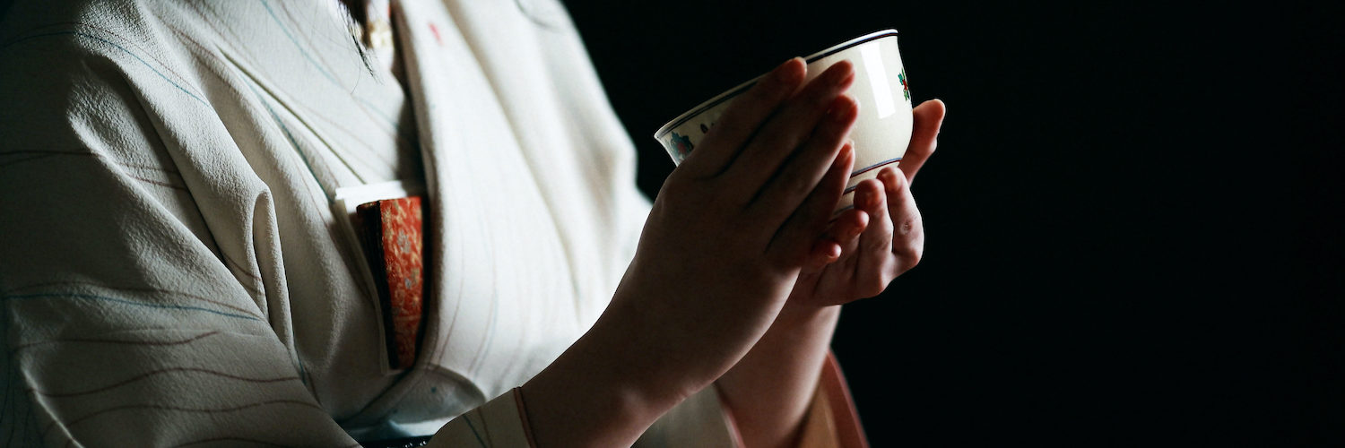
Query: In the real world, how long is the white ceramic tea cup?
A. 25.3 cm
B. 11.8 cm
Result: B. 11.8 cm
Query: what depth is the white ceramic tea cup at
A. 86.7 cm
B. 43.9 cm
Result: B. 43.9 cm
